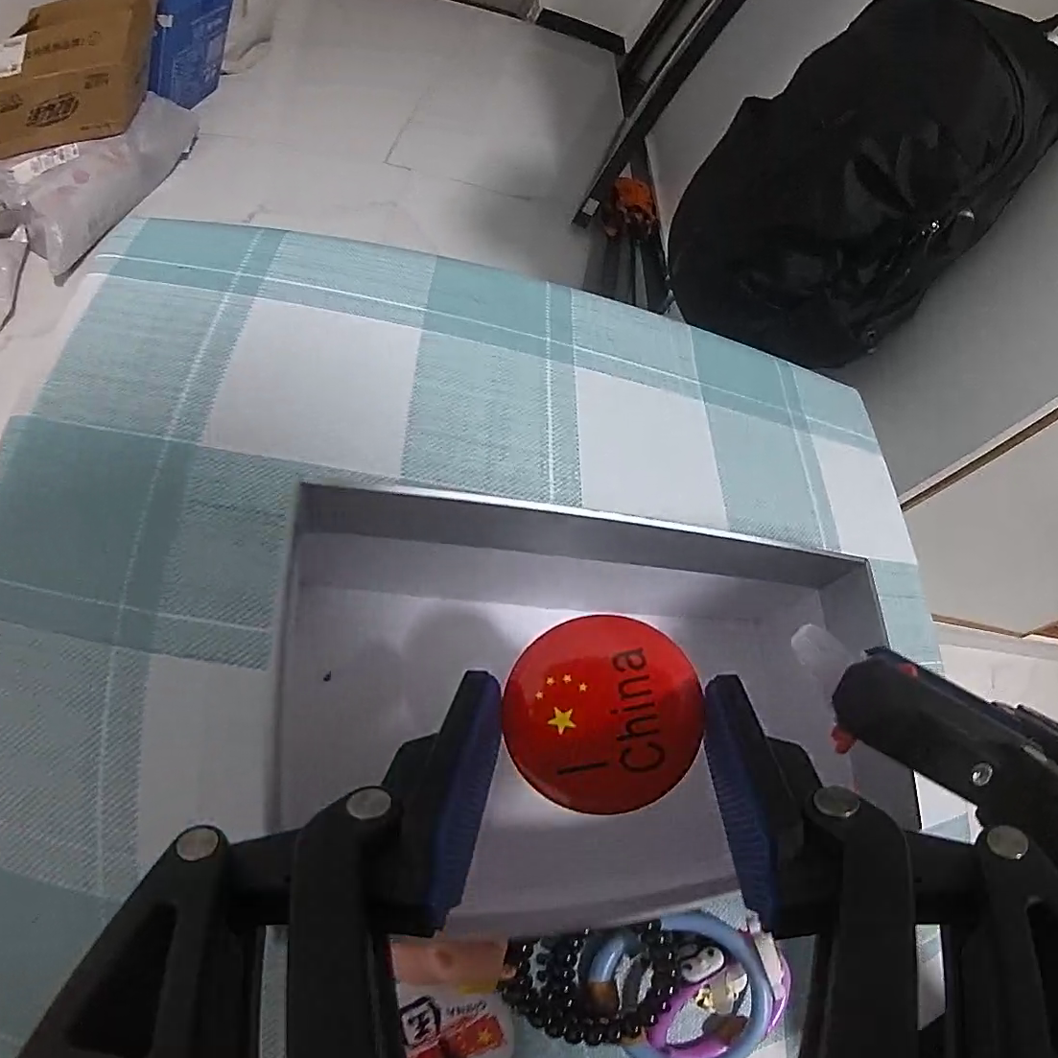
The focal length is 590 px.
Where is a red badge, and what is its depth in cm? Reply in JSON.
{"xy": [601, 701], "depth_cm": 10.9}
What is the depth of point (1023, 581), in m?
0.70
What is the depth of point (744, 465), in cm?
27.9
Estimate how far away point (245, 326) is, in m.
0.19
